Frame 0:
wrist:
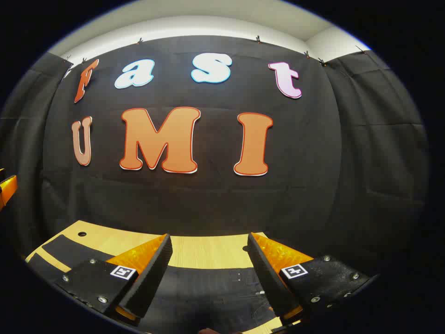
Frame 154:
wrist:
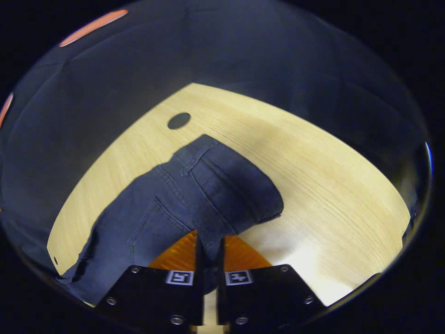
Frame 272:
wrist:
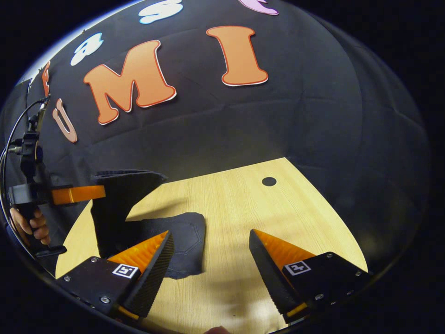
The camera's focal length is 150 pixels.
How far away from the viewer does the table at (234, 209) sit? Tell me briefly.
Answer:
I'd say 45.4 cm.
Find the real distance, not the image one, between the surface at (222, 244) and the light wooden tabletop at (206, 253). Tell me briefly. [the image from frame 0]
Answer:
It's about 10.4 cm.
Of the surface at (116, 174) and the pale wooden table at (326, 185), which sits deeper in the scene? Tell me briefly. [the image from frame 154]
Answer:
The surface at (116, 174) lies farther out.
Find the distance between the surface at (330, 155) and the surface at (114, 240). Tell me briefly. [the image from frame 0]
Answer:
Best guess: 126.6 cm.
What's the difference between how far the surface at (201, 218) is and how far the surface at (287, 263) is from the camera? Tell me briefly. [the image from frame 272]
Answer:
It's 31.7 cm deeper.
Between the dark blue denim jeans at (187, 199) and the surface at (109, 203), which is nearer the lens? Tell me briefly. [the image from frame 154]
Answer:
That's the dark blue denim jeans at (187, 199).
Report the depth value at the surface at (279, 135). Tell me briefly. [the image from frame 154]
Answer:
22.6 cm, roughly.
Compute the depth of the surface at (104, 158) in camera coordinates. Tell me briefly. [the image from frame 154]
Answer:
It's 30.4 cm away.
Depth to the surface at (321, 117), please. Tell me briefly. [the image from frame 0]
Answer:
I'd say 66.2 cm.
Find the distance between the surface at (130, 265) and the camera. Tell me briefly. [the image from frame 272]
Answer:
6.7 cm from the camera.
